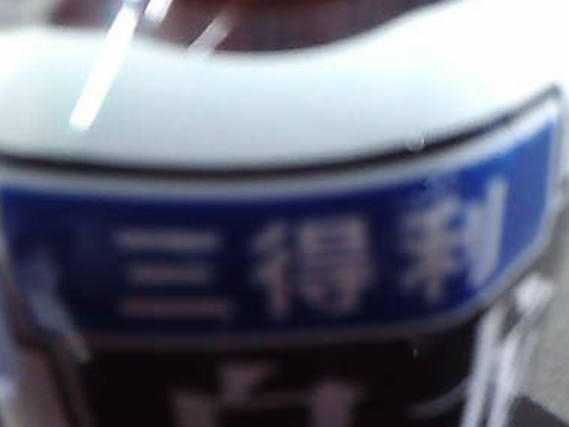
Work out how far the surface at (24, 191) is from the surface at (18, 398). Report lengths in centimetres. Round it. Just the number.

4

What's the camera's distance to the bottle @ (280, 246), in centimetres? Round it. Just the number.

9

